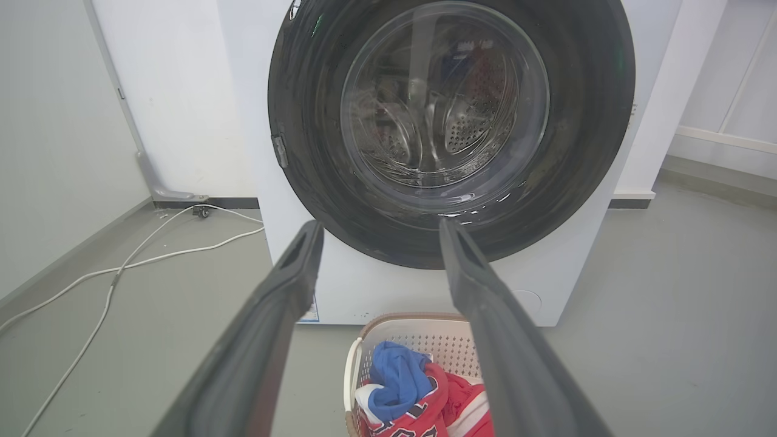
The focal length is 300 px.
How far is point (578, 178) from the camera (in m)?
0.44
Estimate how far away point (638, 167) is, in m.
1.10
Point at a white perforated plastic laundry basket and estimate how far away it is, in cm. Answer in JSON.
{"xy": [435, 334], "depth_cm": 56.4}
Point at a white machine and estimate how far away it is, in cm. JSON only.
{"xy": [433, 110], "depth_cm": 48.0}
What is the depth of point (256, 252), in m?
0.97
